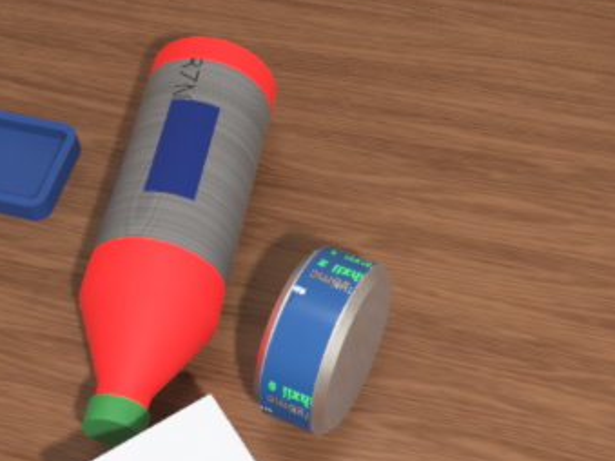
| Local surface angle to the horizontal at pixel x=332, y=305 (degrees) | 5 |
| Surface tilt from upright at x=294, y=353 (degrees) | 50 |
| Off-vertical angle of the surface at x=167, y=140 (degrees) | 83 |
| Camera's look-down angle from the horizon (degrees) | 55 |
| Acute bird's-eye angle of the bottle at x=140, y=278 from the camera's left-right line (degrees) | 80 |
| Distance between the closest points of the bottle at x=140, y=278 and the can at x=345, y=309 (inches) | 1.5 |
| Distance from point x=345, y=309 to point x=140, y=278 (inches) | 4.0 |
